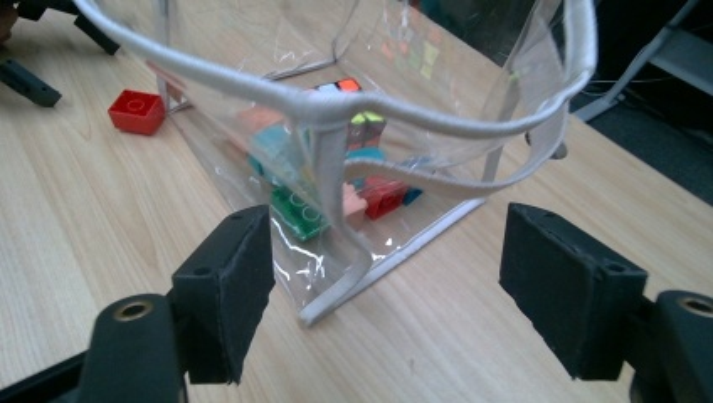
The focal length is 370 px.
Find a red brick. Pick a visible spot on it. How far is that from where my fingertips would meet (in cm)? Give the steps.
Where the fingertips would meet: pixel (384, 229), depth ≈ 11.2 cm
Red brick: pixel (137, 109), depth ≈ 30.7 cm
Forward = object depth - fingertip depth = 30.7 - 11.2 = 19.5 cm
Right of the fingertips ≈ -19.4 cm
Down from the fingertips ≈ -8.7 cm
Straight-line distance = √(forward² + right² + down²) = √(19.5² + (-19.4)² + (-8.7)²) = 28.8 cm
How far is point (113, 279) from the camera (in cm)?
23.9
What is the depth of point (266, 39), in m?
0.439
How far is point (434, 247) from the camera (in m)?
0.298
